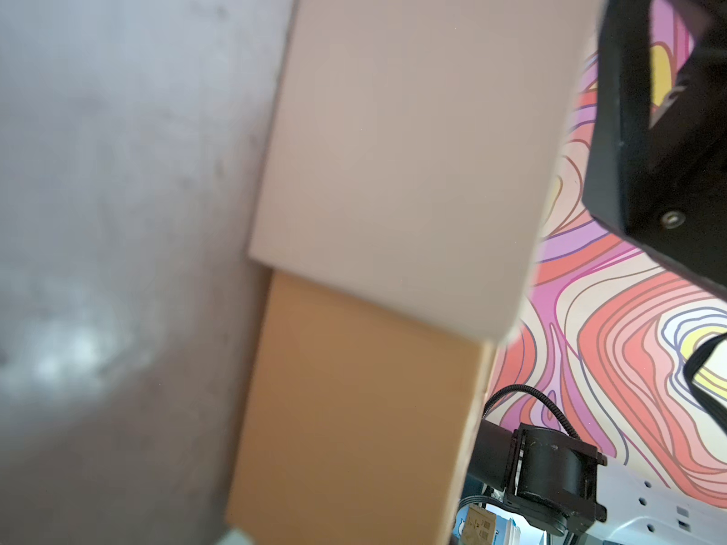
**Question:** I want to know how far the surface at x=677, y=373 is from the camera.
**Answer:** The depth of the surface at x=677, y=373 is 47.5 cm.

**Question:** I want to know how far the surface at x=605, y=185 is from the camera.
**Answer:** The depth of the surface at x=605, y=185 is 10.0 cm.

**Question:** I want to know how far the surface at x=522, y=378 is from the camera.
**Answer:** The depth of the surface at x=522, y=378 is 62.4 cm.

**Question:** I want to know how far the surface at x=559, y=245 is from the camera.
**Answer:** The depth of the surface at x=559, y=245 is 52.6 cm.

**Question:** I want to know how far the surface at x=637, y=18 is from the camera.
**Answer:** The depth of the surface at x=637, y=18 is 6.9 cm.

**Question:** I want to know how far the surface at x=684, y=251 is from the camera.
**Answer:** The depth of the surface at x=684, y=251 is 9.3 cm.

